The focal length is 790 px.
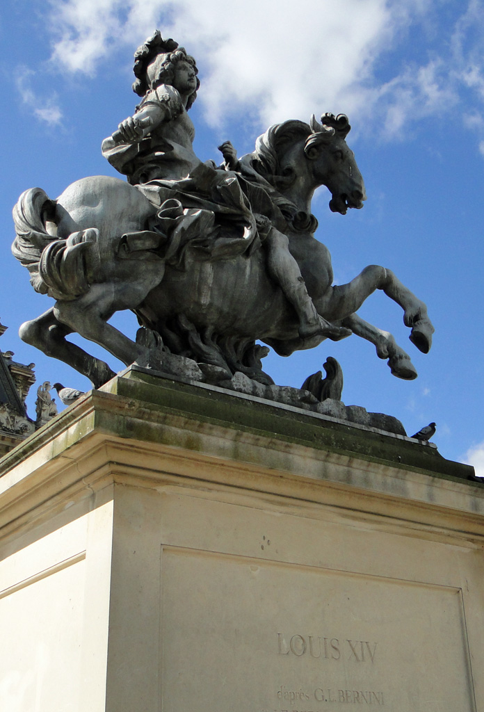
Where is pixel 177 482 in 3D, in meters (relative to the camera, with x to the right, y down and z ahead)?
(-0.36, 0.70, 4.39)

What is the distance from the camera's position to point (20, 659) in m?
4.59

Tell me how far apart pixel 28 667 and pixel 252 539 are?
57.6 inches

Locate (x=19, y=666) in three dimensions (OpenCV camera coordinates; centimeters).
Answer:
(-130, 181, 458)

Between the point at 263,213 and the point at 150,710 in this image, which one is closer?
the point at 150,710

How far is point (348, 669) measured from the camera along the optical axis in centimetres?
458

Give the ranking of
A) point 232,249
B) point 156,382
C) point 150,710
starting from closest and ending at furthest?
point 150,710 → point 156,382 → point 232,249

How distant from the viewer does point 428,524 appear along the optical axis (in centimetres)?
533

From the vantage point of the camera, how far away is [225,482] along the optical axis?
4.54 metres

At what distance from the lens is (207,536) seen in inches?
173

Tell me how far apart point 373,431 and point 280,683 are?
1898 millimetres

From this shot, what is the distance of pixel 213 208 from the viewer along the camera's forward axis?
5.67 metres

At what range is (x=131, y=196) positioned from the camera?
5441 millimetres

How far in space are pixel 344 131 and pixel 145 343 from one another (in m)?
2.63

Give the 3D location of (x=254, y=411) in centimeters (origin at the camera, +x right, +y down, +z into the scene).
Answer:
(7, 34, 483)

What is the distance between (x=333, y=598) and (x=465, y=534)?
1282mm

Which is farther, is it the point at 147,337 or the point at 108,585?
the point at 147,337

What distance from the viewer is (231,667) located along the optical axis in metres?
4.18

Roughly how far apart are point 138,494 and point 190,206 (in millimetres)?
2342

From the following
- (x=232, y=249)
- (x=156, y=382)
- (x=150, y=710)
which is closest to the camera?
(x=150, y=710)

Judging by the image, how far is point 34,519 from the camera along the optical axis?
489cm

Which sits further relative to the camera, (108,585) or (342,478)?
(342,478)

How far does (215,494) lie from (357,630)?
1237 millimetres
